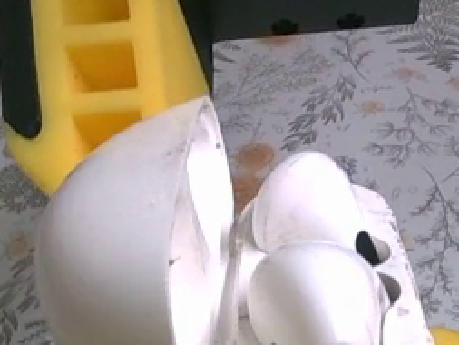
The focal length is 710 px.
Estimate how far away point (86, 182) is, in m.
0.068
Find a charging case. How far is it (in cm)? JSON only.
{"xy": [142, 278], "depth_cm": 5.7}
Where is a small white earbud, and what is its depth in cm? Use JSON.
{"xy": [316, 304], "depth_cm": 6.3}
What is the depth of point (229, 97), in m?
0.572
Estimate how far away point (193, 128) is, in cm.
7.8
